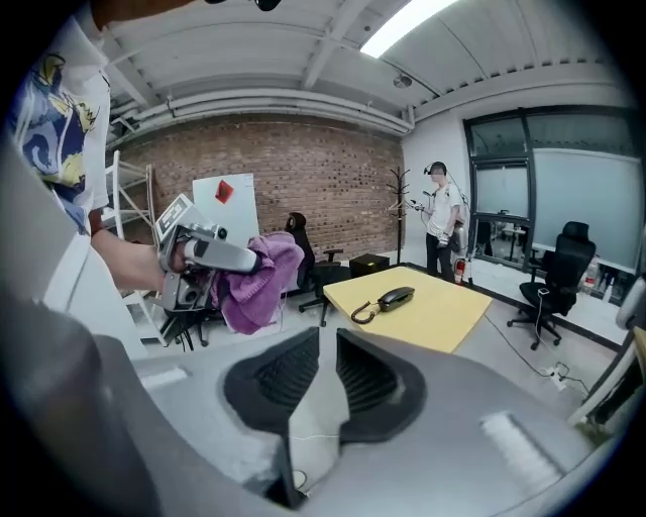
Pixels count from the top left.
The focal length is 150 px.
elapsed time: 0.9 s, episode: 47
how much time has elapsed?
0.9 s
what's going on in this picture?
a wide-angle view from a gripper shows a room with a brick wall, a yellow table with a black phone handset on it, someone's arm with a gripper device holding a purple cloth, and a person in a white t-shirt standing in the back.
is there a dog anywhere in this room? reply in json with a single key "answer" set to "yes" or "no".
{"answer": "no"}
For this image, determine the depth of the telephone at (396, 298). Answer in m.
0.49
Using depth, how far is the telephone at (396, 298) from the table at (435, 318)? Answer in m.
0.16
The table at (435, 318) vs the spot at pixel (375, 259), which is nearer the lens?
table at (435, 318)
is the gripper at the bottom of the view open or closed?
the gripper is open, with a gap between its two black fingers.
